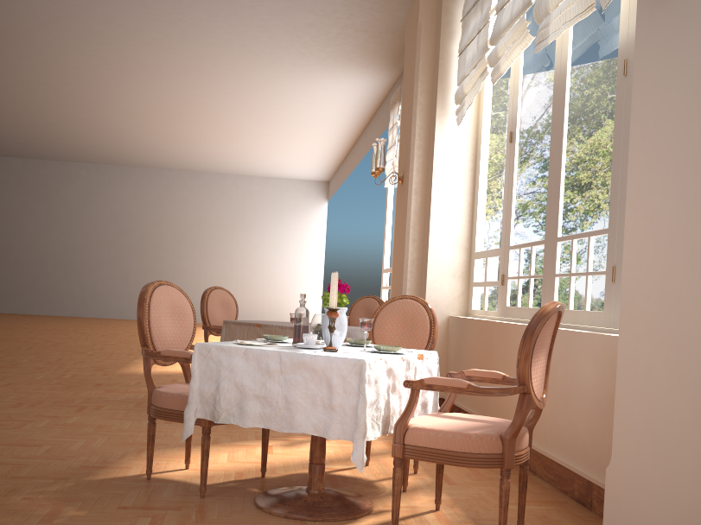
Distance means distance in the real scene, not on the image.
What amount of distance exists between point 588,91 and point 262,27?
573 centimetres

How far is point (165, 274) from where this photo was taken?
20.2 meters

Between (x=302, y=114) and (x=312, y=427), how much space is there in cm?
1093

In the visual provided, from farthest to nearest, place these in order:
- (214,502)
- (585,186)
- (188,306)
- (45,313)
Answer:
(45,313) → (585,186) → (188,306) → (214,502)

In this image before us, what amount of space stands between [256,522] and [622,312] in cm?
158

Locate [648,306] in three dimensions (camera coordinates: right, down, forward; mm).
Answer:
(919, 137, 2354)

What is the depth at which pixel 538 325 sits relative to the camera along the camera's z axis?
2.74 meters

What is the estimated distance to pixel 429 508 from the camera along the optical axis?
3.30 metres

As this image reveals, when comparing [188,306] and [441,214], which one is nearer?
[188,306]

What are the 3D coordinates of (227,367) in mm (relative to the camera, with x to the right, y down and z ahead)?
(-488, 418, 3035)

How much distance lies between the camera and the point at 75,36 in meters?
9.83

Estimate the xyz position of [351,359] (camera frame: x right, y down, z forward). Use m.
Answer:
(0.00, 0.36, 2.80)

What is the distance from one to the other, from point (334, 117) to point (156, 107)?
311 cm

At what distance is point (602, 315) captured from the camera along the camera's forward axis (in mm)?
3766

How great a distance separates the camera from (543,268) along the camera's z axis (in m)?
4.60

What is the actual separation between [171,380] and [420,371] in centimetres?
463

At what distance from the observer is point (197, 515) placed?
3009mm

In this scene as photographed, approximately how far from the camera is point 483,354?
16.9 feet

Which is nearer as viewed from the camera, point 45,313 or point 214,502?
point 214,502

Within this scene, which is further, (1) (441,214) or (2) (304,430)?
(1) (441,214)

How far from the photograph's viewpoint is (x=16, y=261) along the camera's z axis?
19720 mm

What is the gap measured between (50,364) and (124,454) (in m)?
4.59

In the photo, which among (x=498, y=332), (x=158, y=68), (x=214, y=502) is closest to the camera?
(x=214, y=502)
